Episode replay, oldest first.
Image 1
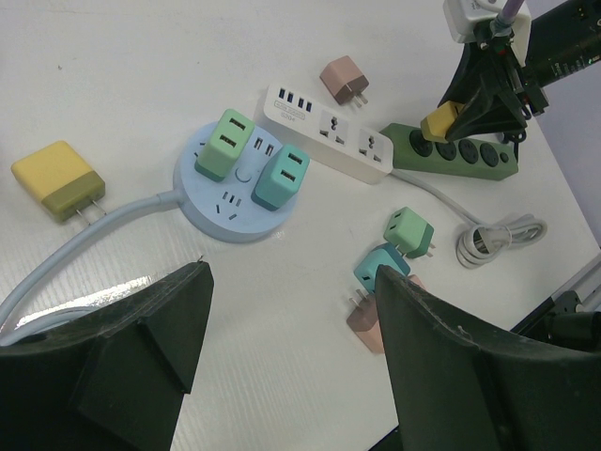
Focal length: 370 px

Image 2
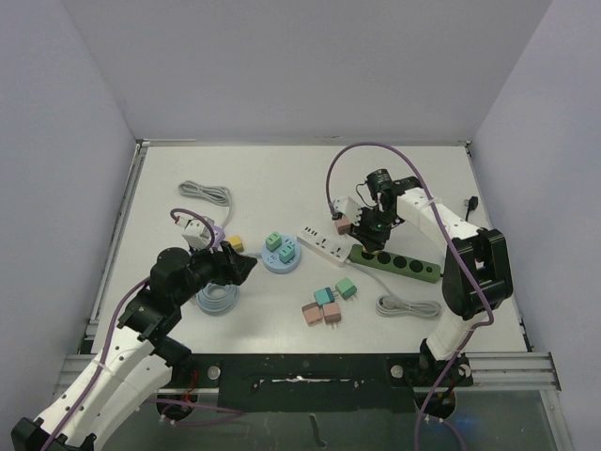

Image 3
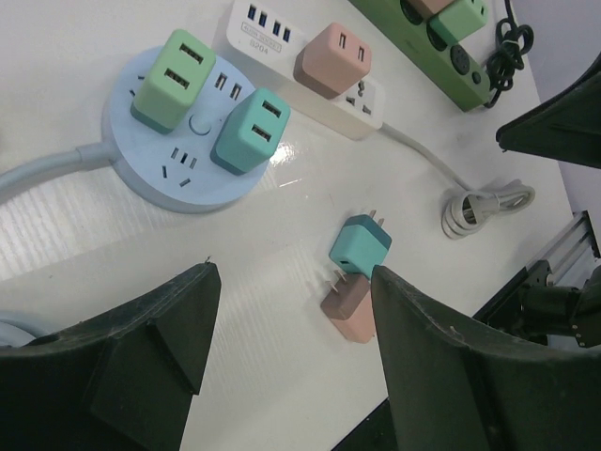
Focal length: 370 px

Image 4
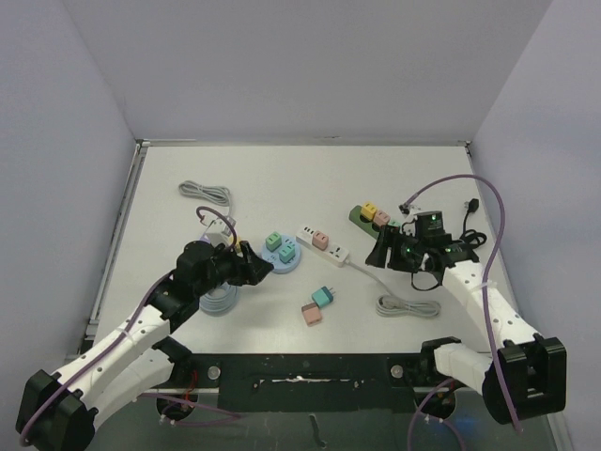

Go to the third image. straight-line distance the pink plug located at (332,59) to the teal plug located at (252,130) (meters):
0.090
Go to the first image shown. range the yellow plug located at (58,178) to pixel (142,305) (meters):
0.207
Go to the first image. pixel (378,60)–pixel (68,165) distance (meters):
0.409
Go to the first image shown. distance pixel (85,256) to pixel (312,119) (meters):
0.238
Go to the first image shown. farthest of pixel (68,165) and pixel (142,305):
pixel (68,165)
